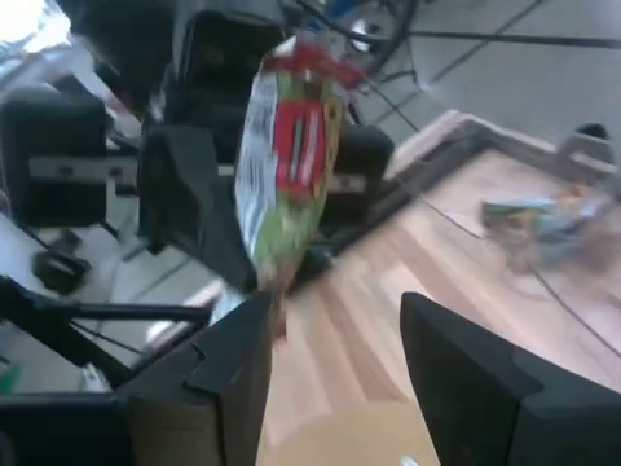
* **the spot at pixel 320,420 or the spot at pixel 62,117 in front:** the spot at pixel 62,117
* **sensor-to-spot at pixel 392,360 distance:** 49.4 cm
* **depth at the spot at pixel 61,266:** 391.9 cm
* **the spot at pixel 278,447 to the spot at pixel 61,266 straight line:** 415.1 cm
